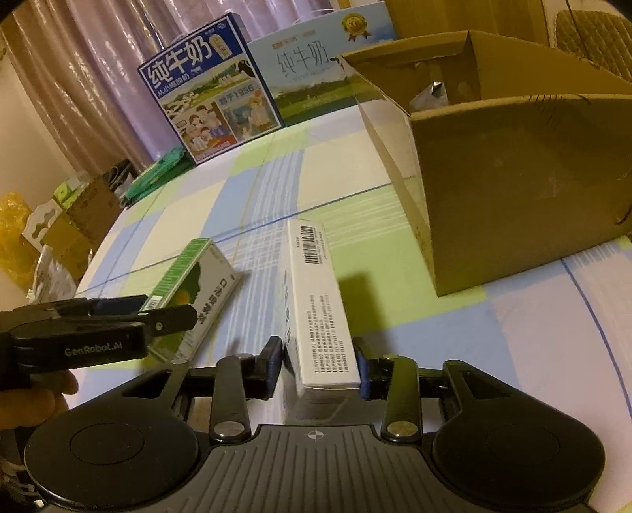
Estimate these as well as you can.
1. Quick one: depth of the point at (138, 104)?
The depth is 1.198 meters.
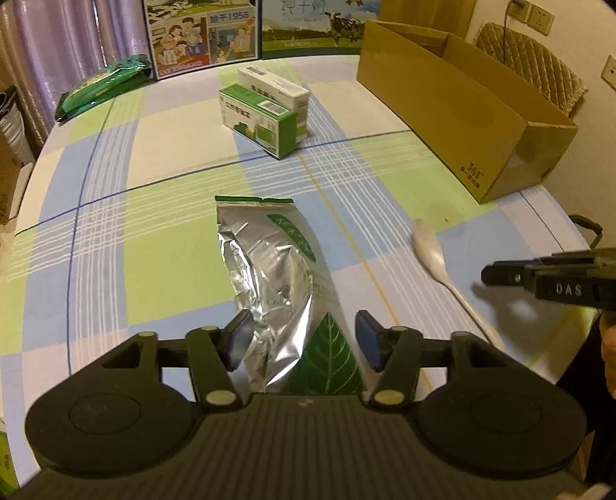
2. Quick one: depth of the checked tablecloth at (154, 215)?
The depth is 0.272 meters.
